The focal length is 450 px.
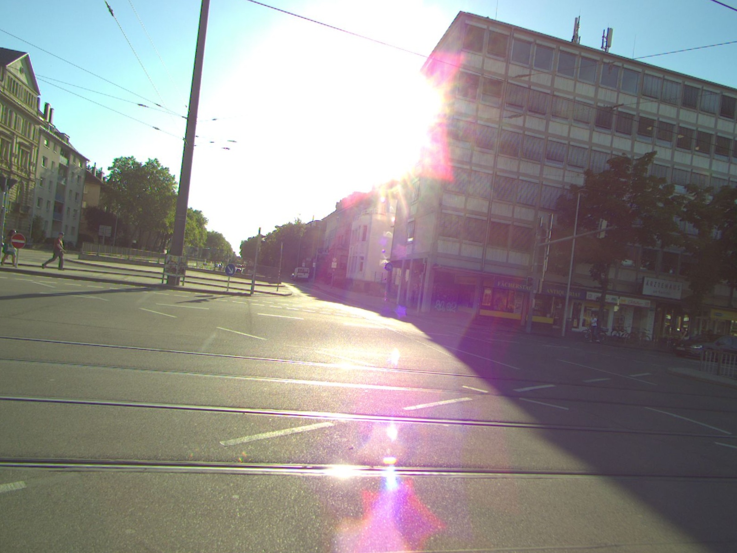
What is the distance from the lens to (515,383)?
8.81 m

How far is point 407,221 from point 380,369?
3017 cm

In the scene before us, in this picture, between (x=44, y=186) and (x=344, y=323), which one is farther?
(x=44, y=186)

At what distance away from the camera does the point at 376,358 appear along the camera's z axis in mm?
9548

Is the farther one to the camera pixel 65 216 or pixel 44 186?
pixel 65 216

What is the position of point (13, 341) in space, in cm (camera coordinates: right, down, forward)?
(-542, 96, 711)

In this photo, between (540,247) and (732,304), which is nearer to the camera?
(540,247)

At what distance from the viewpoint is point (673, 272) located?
34.6 m

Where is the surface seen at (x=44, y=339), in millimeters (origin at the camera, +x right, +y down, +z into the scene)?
(-5230, 979, 7505)

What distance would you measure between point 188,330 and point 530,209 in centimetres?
2718

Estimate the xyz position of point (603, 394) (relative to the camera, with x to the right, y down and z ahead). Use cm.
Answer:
(466, 224, 880)

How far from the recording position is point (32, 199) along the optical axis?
211ft

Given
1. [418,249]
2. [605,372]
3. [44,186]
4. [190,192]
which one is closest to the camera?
[605,372]

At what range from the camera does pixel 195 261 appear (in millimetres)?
44007

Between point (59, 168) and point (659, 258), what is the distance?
276 feet

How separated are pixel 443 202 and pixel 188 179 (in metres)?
16.5

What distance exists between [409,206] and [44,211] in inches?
2332

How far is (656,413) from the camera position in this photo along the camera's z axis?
24.9 feet

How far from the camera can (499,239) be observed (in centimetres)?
3145

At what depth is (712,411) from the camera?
8.56 metres

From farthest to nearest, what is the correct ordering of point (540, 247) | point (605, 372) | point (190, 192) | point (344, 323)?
1. point (540, 247)
2. point (190, 192)
3. point (344, 323)
4. point (605, 372)

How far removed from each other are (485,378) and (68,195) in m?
86.1

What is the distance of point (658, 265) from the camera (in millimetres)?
33902
